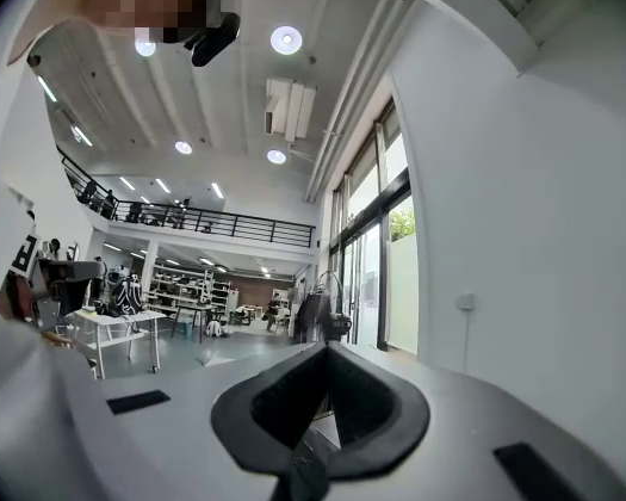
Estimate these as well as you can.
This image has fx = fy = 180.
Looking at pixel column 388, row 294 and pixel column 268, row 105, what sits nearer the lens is pixel column 388, row 294.
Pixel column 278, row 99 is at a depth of 3.3 meters.
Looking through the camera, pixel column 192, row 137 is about 5.2 meters away.
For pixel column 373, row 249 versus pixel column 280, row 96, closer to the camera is pixel column 373, row 249.
